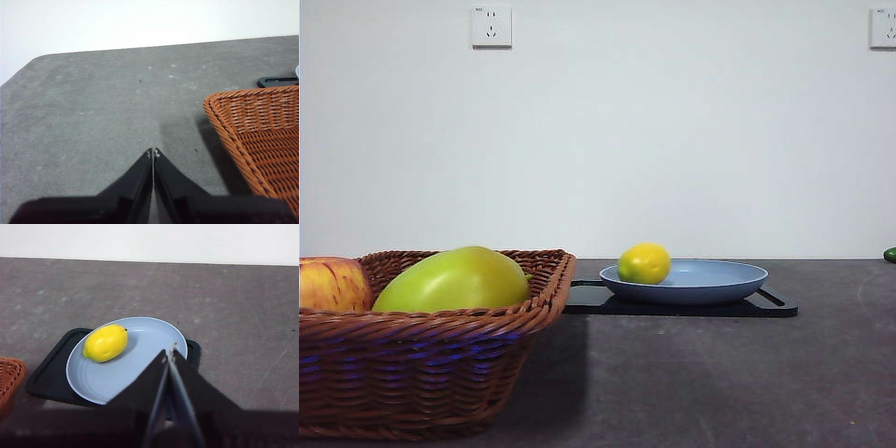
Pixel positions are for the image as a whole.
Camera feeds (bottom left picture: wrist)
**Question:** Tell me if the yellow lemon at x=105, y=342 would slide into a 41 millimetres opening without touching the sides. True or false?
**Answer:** False

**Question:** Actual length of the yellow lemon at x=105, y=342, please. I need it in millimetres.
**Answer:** Around 79 millimetres

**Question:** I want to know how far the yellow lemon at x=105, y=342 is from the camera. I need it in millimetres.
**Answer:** Around 449 millimetres

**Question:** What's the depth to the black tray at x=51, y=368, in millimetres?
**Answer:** Around 475 millimetres

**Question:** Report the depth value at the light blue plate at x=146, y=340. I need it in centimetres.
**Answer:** Around 51.0 centimetres

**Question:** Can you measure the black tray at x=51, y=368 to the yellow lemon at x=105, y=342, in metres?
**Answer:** Around 0.112 metres

